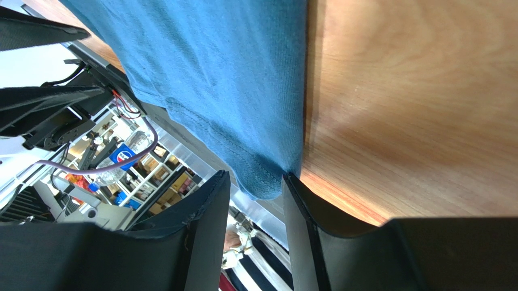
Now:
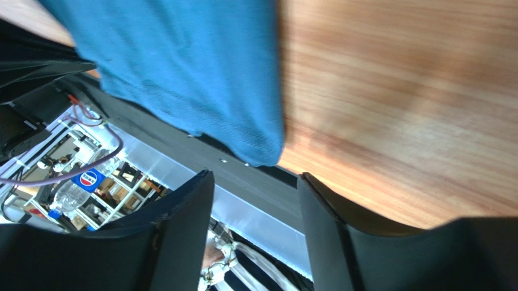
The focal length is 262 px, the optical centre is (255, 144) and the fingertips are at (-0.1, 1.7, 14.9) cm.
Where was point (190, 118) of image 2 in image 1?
[209, 140]
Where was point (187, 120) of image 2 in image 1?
[205, 141]
